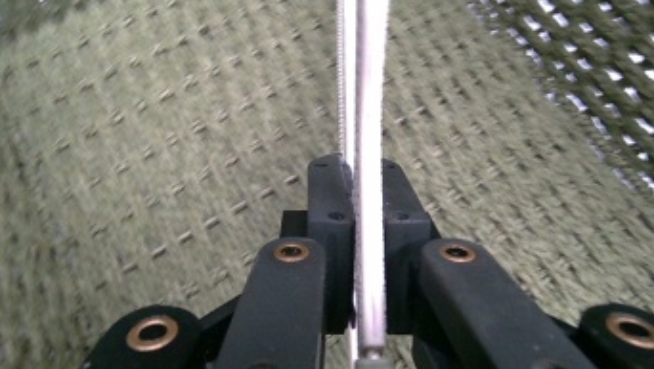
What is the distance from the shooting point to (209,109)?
0.676ft

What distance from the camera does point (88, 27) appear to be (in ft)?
0.721

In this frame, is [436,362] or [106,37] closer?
[436,362]

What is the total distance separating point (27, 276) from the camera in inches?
6.22

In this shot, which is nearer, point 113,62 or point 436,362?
point 436,362

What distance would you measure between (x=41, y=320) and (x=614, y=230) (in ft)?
0.813

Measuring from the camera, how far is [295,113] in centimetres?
20.7

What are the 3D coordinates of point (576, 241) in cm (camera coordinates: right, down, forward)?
(11.4, 2.6, 18.9)

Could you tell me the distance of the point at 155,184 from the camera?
19.2 centimetres

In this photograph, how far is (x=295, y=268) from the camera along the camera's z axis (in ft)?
0.242

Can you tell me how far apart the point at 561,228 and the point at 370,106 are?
154 millimetres

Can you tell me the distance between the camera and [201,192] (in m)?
0.191

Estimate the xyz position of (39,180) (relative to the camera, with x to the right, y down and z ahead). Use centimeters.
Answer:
(-13.4, -0.2, 18.9)

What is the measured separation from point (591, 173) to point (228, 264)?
0.178 metres

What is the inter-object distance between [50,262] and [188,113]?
90mm

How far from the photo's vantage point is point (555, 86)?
21.5 cm

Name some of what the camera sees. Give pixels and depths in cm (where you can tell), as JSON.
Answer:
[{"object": "clothes hanger", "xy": [366, 106]}, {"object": "basket", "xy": [109, 134], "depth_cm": 19.9}]

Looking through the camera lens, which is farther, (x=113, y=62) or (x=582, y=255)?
(x=113, y=62)
